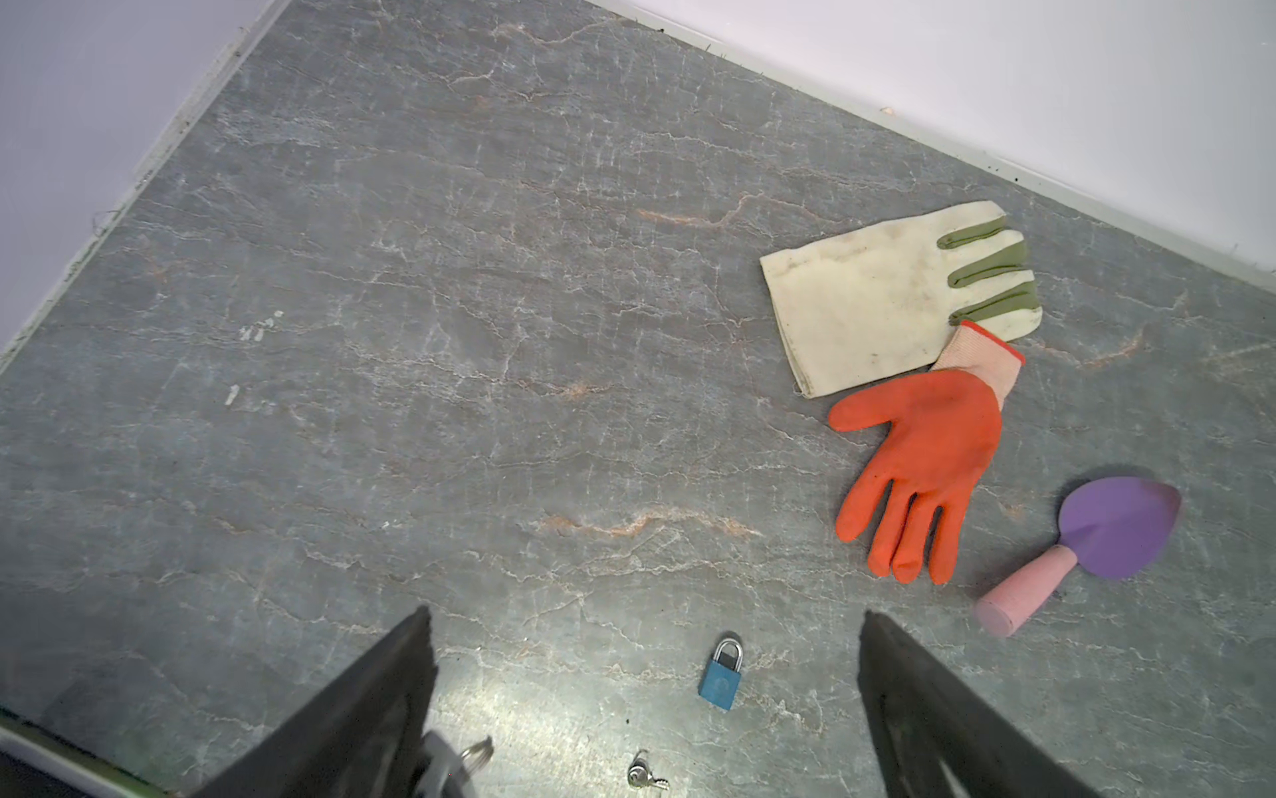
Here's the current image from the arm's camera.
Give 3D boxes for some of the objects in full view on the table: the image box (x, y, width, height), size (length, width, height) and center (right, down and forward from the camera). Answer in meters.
- orange rubber glove: [829, 321, 195, 263], [0.214, 0.127, 0.023], [0.228, 0.027, 0.373] m
- purple garden trowel: [974, 477, 207, 160], [0.213, 0.070, 0.038], [0.348, 0.108, 0.355] m
- white and green glove: [761, 201, 281, 197], [0.247, 0.128, 0.018], [0.244, -0.092, 0.403] m

